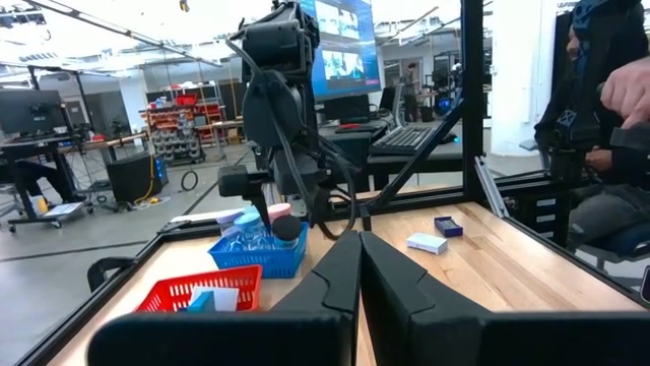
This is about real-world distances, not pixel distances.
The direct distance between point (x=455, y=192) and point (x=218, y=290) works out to 22.5 in.
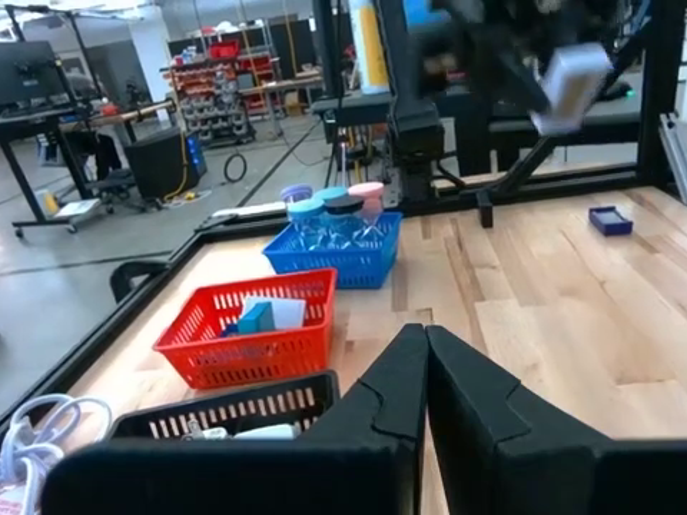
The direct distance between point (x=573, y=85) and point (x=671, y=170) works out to 17.2 in.
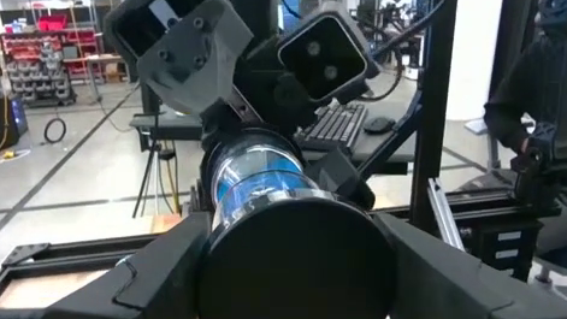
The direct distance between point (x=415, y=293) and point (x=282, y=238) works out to 1.2 in.
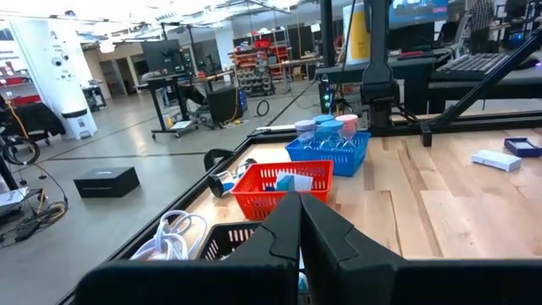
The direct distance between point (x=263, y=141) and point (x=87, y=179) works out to 90.7 in.
